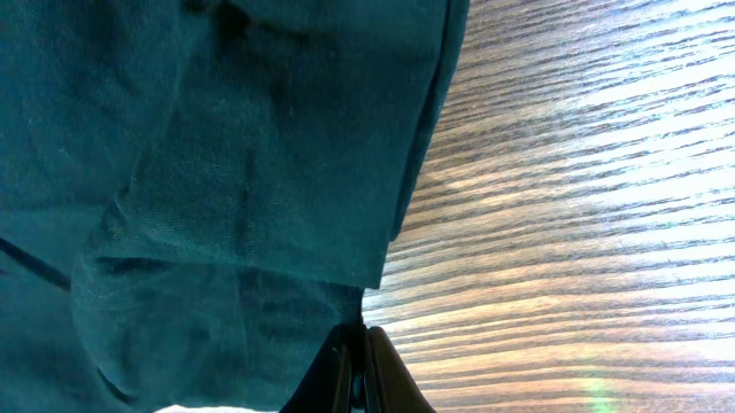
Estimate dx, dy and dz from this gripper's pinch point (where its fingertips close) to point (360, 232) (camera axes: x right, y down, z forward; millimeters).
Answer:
(-1, -27, 16)

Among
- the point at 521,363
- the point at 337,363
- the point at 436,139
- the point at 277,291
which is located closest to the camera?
the point at 337,363

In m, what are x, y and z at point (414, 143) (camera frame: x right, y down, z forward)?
(0.013, -0.016, 0.100)

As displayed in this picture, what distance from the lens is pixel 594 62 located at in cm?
8.5

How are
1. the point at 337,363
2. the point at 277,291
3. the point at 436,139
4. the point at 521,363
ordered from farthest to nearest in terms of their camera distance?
the point at 521,363 > the point at 277,291 > the point at 436,139 > the point at 337,363

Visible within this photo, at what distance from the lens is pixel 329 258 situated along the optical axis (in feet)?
0.376

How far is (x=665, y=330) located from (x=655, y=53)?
105 millimetres

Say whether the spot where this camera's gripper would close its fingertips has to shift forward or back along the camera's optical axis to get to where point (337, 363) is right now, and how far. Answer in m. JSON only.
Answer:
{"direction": "back", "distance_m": 0.024}

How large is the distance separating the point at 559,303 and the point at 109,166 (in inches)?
6.12

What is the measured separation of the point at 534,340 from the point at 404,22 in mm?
128

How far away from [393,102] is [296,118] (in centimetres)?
2.5

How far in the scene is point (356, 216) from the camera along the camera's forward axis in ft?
0.353

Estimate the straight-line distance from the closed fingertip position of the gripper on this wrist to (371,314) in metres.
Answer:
0.058

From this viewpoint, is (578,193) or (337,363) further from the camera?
(578,193)

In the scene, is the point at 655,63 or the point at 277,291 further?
the point at 277,291

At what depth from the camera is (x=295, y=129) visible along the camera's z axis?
0.314 ft

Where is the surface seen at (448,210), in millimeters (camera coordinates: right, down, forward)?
(26, 2, 115)

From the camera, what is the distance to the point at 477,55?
0.088 meters

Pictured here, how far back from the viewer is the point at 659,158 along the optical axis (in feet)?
0.317

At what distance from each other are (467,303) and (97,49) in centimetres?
13.9

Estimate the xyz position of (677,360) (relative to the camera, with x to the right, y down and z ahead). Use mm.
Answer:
(121, 60, 143)

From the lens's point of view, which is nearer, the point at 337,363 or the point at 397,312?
the point at 337,363

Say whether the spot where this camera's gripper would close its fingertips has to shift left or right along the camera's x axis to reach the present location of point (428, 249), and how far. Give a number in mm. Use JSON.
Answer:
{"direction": "right", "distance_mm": 22}

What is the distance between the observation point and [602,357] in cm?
14.8

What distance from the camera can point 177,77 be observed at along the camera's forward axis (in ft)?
0.306

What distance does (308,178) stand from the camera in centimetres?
10.2

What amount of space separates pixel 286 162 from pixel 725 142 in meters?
0.111
